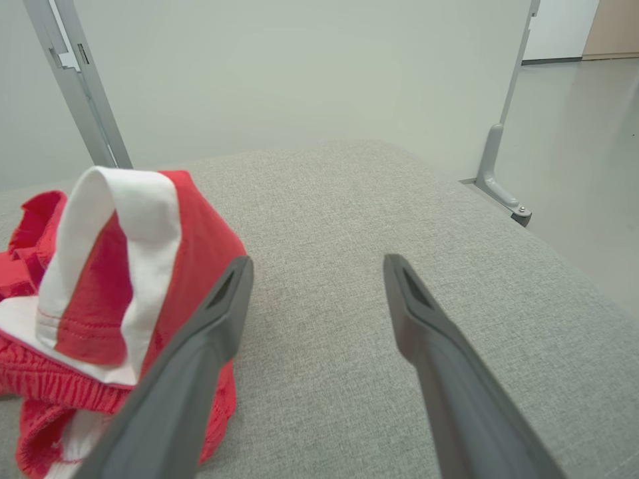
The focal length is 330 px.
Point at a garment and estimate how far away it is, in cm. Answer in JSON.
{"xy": [47, 320], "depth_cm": 13.4}
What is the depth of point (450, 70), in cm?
79.2
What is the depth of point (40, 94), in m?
0.612
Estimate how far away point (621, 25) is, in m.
2.850
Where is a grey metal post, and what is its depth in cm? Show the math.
Position in the image: (76, 75)
Opposite edges: (61, 90), (98, 75)
Size in the image = √((98 - 61)² + (90 - 75)²) = 40 px
Real size ≈ 7.6 cm
Depth = focal length · real size / size in the image = 330 · 7.6 / 40 = 62.7 cm
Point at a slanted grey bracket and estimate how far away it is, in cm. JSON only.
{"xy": [488, 183], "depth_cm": 99.0}
